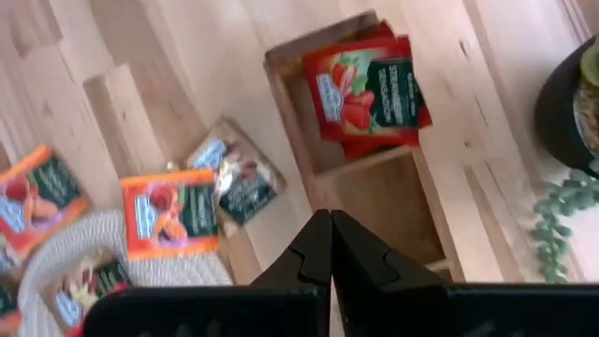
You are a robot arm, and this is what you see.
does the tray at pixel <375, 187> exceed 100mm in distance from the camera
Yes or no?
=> Yes
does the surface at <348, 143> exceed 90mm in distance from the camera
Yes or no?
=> Yes
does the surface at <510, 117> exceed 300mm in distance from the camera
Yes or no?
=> No
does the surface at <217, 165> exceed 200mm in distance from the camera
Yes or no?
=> Yes
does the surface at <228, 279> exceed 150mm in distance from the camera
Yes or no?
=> Yes
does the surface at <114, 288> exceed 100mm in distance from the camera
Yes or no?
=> Yes
